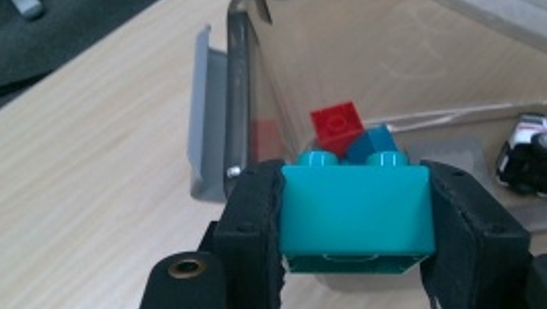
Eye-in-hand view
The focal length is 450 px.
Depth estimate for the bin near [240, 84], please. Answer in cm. 20.5
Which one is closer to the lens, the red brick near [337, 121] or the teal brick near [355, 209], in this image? teal brick
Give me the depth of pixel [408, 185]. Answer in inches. 3.9
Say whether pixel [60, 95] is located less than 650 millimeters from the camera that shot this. Yes.
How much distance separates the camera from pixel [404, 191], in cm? 9.9
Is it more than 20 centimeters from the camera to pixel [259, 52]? Yes.
